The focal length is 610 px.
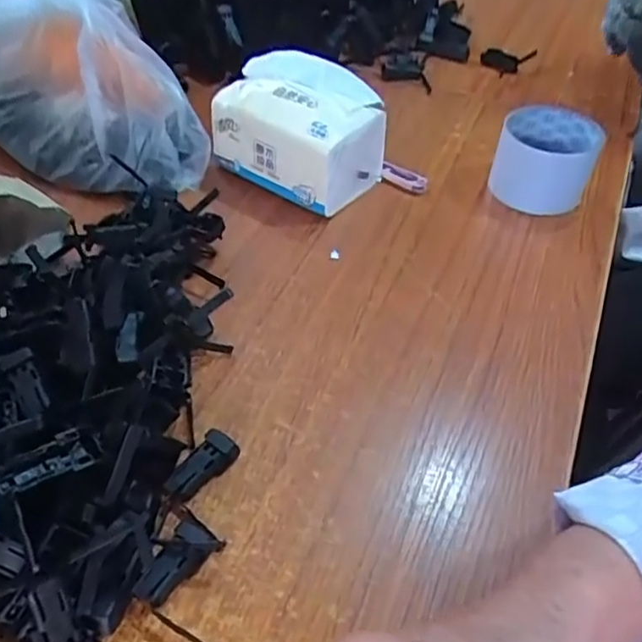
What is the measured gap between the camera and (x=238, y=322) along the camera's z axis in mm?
449

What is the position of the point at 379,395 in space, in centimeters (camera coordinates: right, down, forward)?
(3.9, 4.9, 40.8)

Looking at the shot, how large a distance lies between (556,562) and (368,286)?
0.266m

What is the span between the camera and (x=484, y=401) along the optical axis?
0.412 metres

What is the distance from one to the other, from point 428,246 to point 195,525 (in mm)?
306

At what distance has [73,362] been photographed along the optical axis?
340 mm

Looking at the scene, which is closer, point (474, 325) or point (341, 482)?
point (341, 482)

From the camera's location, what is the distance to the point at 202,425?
1.256ft

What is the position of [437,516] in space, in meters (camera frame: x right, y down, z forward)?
(0.067, 0.112, 0.351)

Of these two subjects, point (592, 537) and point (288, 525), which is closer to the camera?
point (592, 537)

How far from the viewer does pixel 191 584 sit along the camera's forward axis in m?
0.316

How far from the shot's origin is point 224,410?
39.1 cm

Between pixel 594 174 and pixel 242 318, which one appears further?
pixel 594 174

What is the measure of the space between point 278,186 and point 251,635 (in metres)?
0.363

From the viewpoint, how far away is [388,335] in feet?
1.455

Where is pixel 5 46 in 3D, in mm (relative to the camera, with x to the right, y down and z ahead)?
(-275, -240, 537)

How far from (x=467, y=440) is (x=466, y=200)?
10.52 inches

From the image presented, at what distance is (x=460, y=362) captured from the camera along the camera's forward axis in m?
0.433

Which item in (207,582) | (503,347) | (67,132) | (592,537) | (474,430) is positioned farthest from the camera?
(67,132)

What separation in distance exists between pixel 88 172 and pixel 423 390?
1.131 feet

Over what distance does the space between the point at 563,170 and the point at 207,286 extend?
12.76 inches

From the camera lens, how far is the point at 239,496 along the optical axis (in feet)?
1.153

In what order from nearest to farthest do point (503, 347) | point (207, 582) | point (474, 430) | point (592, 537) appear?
point (592, 537) < point (207, 582) < point (474, 430) < point (503, 347)
